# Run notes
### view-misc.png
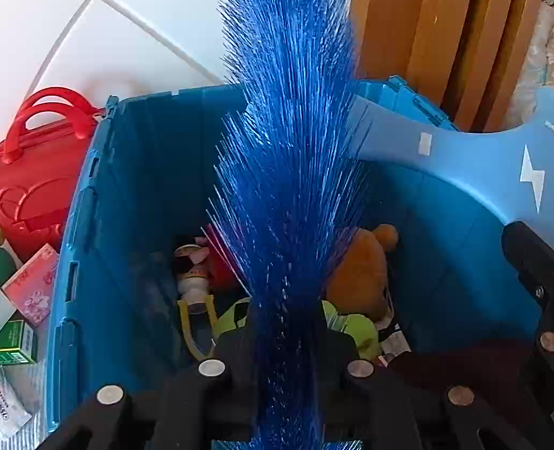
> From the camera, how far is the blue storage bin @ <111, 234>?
9.6 inches
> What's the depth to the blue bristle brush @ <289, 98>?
3.9 inches
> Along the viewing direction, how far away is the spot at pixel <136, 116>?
14.4 inches
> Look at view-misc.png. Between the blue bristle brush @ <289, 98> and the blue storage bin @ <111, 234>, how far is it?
8.0 inches
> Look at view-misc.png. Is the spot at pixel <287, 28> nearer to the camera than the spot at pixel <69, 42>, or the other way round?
The spot at pixel <287, 28>
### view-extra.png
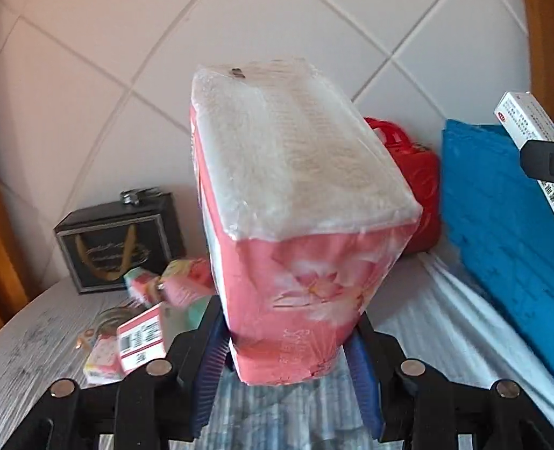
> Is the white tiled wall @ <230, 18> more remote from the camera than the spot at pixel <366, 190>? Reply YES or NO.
YES
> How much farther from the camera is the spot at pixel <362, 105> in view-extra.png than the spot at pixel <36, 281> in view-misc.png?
11.4 inches
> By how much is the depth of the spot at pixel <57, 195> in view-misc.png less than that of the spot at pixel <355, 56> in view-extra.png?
9.1 inches
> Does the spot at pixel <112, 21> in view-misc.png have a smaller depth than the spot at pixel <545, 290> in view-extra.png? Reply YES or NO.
NO
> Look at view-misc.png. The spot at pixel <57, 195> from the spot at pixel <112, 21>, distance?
11.4 inches
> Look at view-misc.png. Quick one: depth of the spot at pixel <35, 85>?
16.5 inches
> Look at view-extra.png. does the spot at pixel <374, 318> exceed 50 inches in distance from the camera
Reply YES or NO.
NO
